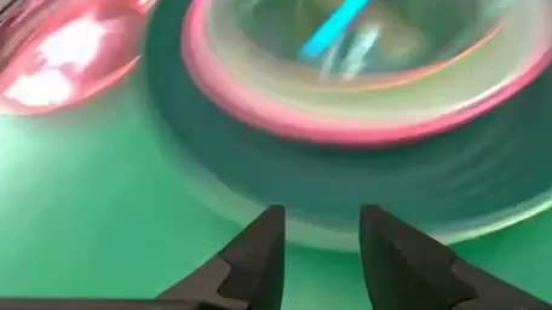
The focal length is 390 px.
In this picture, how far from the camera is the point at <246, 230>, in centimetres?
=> Approximately 8.6 cm.
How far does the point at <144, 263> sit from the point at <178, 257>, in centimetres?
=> Approximately 1.9 cm.
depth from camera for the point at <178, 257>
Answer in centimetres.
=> Approximately 20.6 cm.
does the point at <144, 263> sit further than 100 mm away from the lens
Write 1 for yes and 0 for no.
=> 1
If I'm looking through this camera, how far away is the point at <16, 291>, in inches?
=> Approximately 8.4 in.
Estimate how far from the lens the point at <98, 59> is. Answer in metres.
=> Approximately 0.307 m.
